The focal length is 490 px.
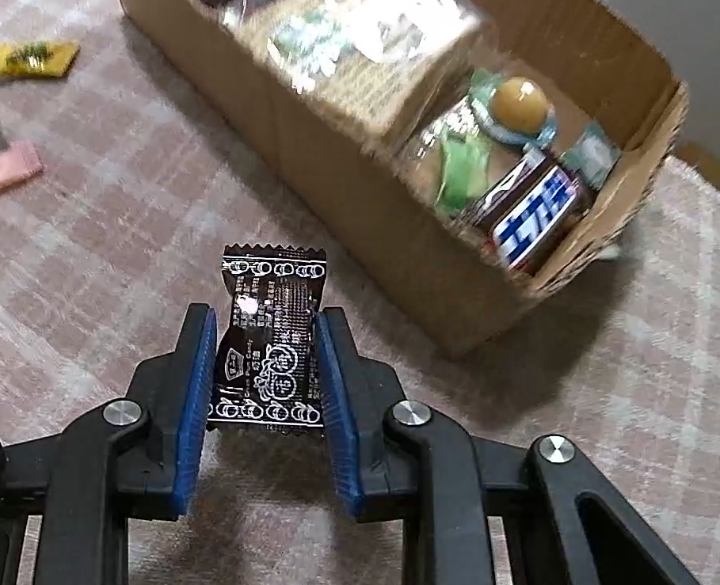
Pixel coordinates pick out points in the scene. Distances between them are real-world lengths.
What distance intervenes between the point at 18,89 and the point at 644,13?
0.707 m

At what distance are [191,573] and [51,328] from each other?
99 mm

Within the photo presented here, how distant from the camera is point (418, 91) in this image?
0.595 ft

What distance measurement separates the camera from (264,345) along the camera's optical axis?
119mm

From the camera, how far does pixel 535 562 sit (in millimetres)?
65

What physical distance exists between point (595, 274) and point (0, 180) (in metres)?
0.264

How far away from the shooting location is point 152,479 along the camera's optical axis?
0.068 m

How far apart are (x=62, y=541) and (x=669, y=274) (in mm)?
255

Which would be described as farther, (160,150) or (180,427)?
(160,150)

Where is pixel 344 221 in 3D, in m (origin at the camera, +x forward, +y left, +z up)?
(0.168, 0.005, 0.025)

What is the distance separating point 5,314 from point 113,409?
0.114 m

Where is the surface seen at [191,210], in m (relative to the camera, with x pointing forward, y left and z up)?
(0.180, 0.065, 0.031)

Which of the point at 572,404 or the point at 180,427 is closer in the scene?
the point at 180,427

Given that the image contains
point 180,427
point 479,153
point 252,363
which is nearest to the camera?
point 180,427

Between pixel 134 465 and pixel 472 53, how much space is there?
0.250 metres

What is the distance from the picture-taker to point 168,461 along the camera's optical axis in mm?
71

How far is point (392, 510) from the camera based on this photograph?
2.90 inches

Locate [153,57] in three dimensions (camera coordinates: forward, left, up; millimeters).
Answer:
(207, 101, 116)

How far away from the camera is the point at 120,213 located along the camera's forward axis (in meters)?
0.174

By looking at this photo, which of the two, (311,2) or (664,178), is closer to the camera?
(311,2)

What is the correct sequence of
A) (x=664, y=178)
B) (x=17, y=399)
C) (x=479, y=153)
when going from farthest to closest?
(x=664, y=178)
(x=479, y=153)
(x=17, y=399)

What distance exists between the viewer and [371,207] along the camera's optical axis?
14.6 centimetres

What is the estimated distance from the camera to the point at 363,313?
0.177 meters
